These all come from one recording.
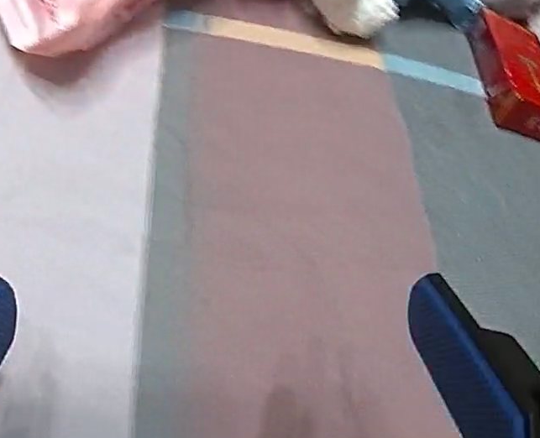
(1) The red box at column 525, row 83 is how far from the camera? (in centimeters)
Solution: ~27.8 centimeters
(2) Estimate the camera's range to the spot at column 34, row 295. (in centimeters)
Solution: ~15.5 centimeters
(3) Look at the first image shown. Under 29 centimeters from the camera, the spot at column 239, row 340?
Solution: Yep
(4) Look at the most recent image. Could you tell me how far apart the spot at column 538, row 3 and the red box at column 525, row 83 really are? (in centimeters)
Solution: ~9.5 centimeters
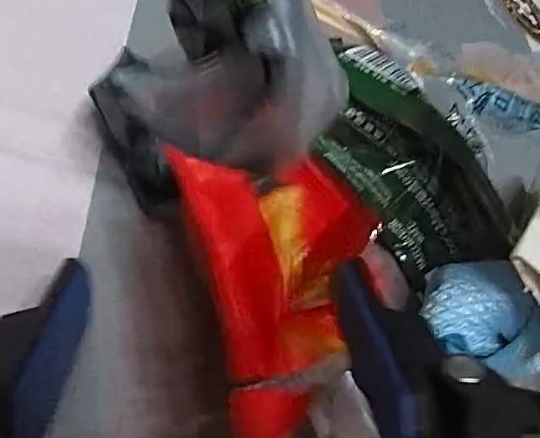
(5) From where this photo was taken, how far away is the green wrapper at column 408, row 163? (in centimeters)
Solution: ~17.9 centimeters
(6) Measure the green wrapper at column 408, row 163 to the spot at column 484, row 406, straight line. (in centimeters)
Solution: ~11.9 centimeters
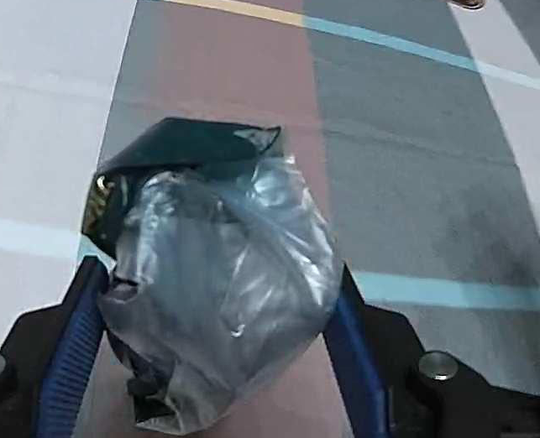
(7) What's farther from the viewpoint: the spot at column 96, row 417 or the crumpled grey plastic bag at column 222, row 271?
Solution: The spot at column 96, row 417
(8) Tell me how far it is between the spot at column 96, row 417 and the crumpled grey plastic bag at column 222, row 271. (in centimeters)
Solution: ~13.9 centimeters
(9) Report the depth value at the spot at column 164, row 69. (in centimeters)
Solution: ~29.9 centimeters
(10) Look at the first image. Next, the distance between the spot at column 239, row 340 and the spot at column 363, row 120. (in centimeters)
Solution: ~12.8 centimeters
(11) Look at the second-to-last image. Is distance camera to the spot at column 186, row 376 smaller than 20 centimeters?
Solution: Yep
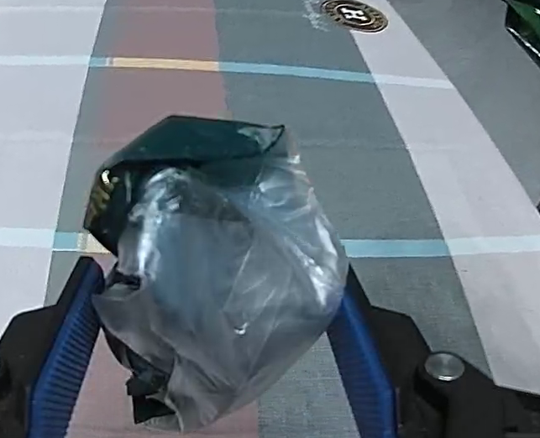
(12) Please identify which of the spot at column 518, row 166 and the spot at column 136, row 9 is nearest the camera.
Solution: The spot at column 136, row 9
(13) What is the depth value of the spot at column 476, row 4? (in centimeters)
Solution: ~174.3 centimeters
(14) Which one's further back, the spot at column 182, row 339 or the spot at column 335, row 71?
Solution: The spot at column 335, row 71
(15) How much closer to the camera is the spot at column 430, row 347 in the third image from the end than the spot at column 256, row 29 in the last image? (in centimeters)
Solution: 43.5 centimeters
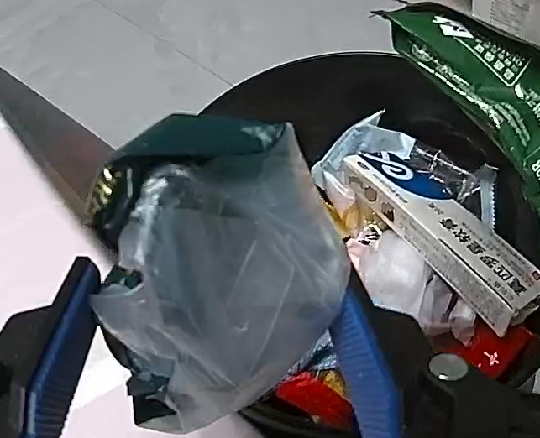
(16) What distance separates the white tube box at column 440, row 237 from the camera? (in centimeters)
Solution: ~25.0 centimeters
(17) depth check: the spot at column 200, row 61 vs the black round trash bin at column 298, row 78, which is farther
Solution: The spot at column 200, row 61
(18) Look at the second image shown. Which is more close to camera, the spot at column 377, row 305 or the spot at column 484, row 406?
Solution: The spot at column 484, row 406
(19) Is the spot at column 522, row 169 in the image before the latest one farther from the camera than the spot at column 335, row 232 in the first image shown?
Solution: Yep
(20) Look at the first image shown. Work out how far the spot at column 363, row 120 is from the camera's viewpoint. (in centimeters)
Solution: ~24.6 centimeters
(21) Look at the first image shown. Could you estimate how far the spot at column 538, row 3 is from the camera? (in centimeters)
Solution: ~31.9 centimeters
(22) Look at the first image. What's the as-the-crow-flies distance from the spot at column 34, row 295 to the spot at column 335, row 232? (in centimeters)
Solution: ~11.7 centimeters
